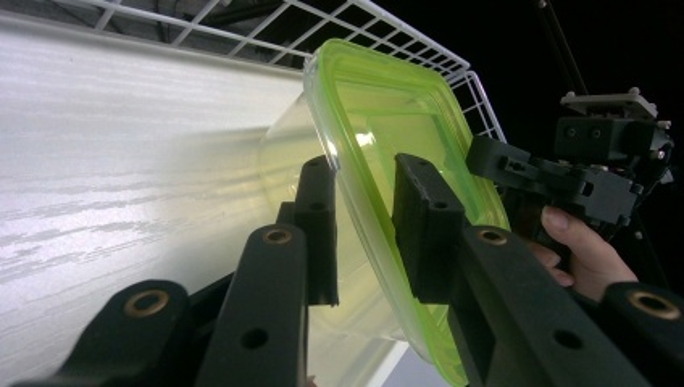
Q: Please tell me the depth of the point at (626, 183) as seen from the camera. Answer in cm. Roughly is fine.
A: approx. 21 cm
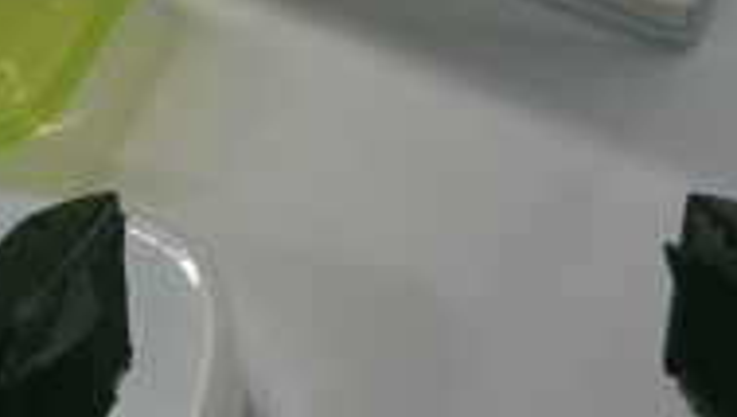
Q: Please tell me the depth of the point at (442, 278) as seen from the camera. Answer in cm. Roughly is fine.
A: approx. 23 cm
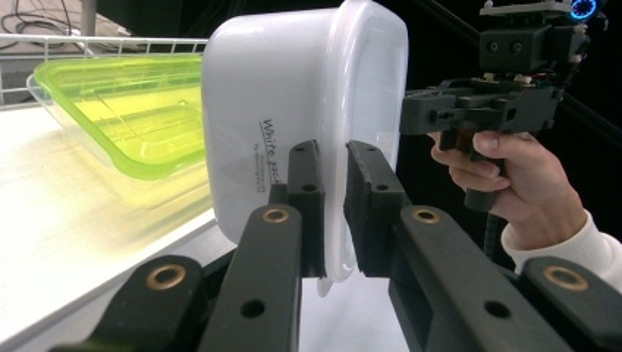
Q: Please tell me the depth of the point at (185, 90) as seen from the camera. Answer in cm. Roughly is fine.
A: approx. 28 cm
